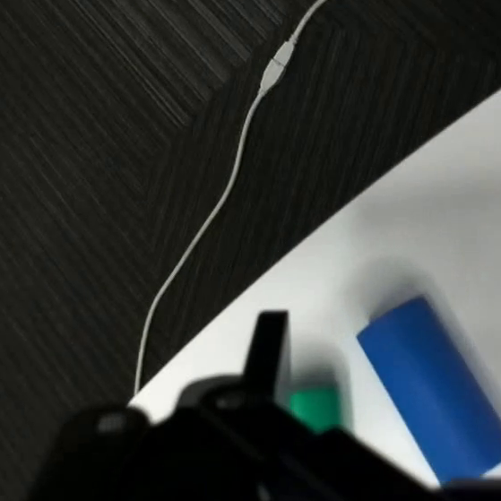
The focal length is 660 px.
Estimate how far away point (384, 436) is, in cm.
25.4
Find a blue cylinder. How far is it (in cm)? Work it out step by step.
Pixel: (453, 421)
Edges: (401, 414), (470, 372)
Size in pixels = sqrt((470 - 401)**2 + (414 - 372)**2) = 81 px
True size ~ 2.8 cm
Depth = focal length * true size / size in pixels = 660 * 2.8 / 81 = 22.8 cm
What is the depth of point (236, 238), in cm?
107.7
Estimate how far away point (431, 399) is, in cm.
22.3
